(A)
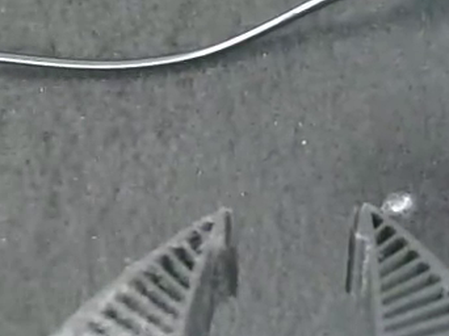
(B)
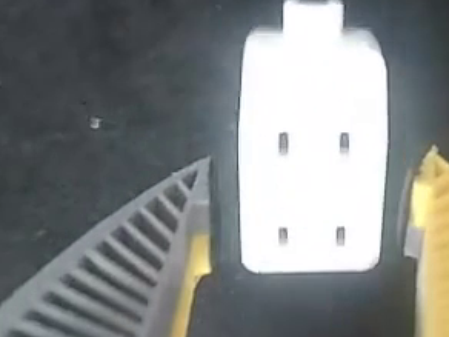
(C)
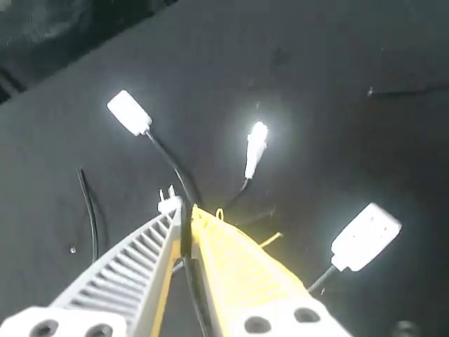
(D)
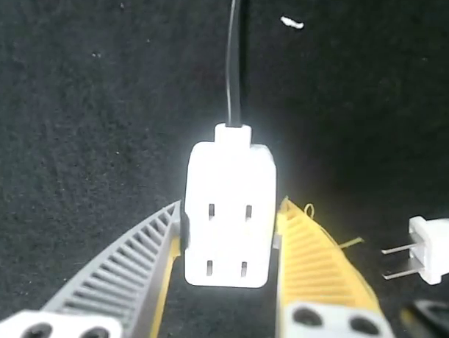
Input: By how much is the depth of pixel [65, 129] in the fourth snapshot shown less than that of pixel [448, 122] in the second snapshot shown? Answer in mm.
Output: 33 mm
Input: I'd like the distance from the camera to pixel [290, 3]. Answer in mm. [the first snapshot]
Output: 178 mm
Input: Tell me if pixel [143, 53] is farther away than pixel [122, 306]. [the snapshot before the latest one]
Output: yes
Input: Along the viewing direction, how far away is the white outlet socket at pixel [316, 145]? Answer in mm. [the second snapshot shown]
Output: 127 mm
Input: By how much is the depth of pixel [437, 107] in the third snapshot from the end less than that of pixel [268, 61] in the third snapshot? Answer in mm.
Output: 208 mm
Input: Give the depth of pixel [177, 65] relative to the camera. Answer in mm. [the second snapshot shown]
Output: 156 mm
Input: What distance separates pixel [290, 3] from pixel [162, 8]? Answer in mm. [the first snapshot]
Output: 41 mm
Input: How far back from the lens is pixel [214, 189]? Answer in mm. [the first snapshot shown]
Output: 174 mm
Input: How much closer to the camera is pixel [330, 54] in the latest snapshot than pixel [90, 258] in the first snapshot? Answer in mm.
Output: 69 mm
